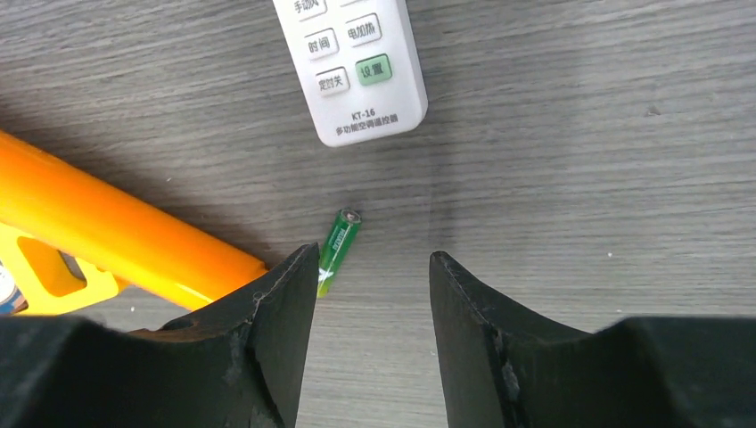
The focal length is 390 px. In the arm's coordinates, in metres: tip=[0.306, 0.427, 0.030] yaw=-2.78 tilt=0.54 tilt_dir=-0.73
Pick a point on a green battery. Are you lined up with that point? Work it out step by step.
Green battery: pixel (348, 222)
Spot straight below the gripper: (381, 244)
Gap right in the image ≈ -0.010 m
Gap up in the image ≈ 0.012 m
Image right, in the arm's axes = (cos(yaw), sin(yaw)) = (cos(-2.78), sin(-2.78)) = (-0.935, -0.354)
Image up, in the arm's axes = (-sin(yaw), cos(yaw)) = (0.354, -0.935)
Move = gap right * image right + gap up * image up = -0.010 * (-0.935, -0.354) + 0.012 * (0.354, -0.935) = (0.014, -0.008) m
New position = tip + move = (0.306, 0.427) + (0.014, -0.008) = (0.320, 0.419) m
Distance to move = sqrt(0.014^2 + (-0.008)^2) = 0.016 m
Lined up (within 0.02 m)? 0.016 < 0.02, so yes
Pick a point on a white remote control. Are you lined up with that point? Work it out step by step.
White remote control: pixel (350, 39)
Spot straight below the gripper: (381, 244)
Gap right in the image ≈ -0.003 m
Gap up in the image ≈ 0.077 m
Image right, in the arm's axes = (cos(yaw), sin(yaw)) = (cos(-2.78), sin(-2.78)) = (-0.935, -0.354)
Image up, in the arm's axes = (-sin(yaw), cos(yaw)) = (0.354, -0.935)
Move = gap right * image right + gap up * image up = -0.003 * (-0.935, -0.354) + 0.077 * (0.354, -0.935) = (0.030, -0.071) m
New position = tip + move = (0.306, 0.427) + (0.030, -0.071) = (0.336, 0.356) m
Distance to move = sqrt(0.030^2 + (-0.071)^2) = 0.077 m
Lined up (within 0.02 m)? 0.077 >= 0.02, so no
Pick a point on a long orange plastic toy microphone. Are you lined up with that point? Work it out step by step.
Long orange plastic toy microphone: pixel (67, 214)
Spot straight below the gripper: (381, 244)
Gap right in the image ≈ -0.120 m
Gap up in the image ≈ 0.014 m
Image right, in the arm's axes = (cos(yaw), sin(yaw)) = (cos(-2.78), sin(-2.78)) = (-0.935, -0.354)
Image up, in the arm's axes = (-sin(yaw), cos(yaw)) = (0.354, -0.935)
Move = gap right * image right + gap up * image up = -0.120 * (-0.935, -0.354) + 0.014 * (0.354, -0.935) = (0.117, 0.029) m
New position = tip + move = (0.306, 0.427) + (0.117, 0.029) = (0.423, 0.456) m
Distance to move = sqrt(0.117^2 + 0.029^2) = 0.121 m
Lined up (within 0.02 m)? 0.121 >= 0.02, so no
